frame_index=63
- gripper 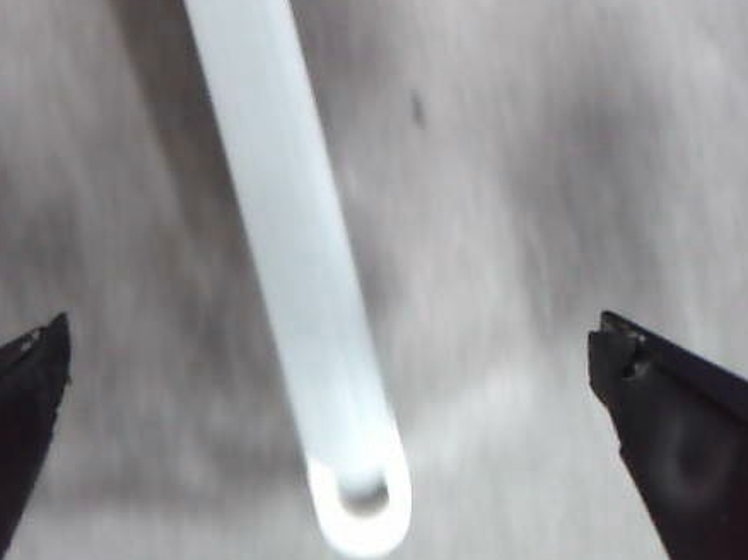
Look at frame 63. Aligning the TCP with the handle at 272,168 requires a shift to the left.
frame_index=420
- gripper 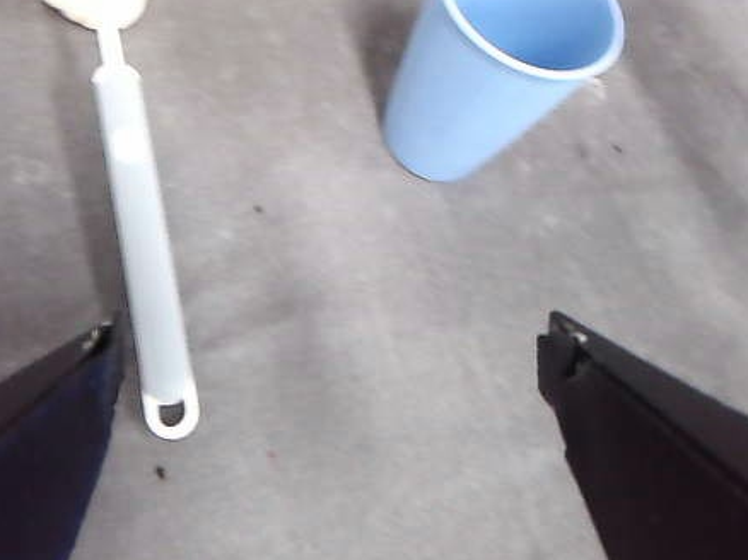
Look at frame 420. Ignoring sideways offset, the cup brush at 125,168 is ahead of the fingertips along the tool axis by 20cm.
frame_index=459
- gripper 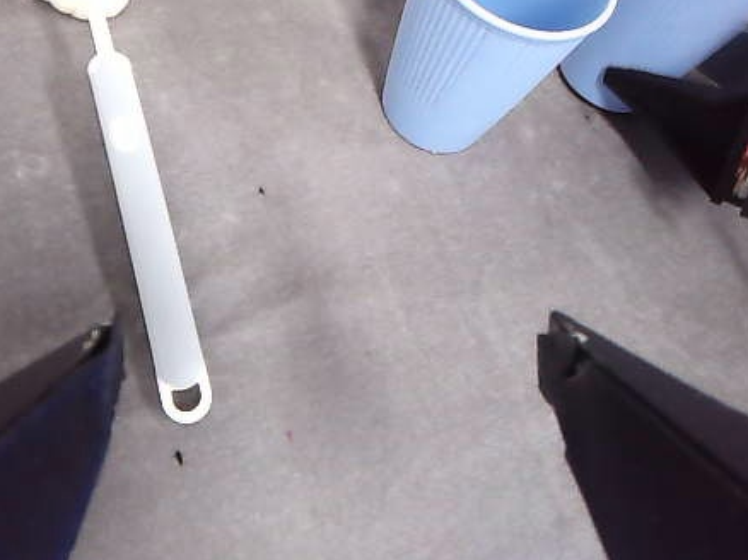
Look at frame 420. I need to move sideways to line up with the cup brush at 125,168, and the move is 9cm to the left.
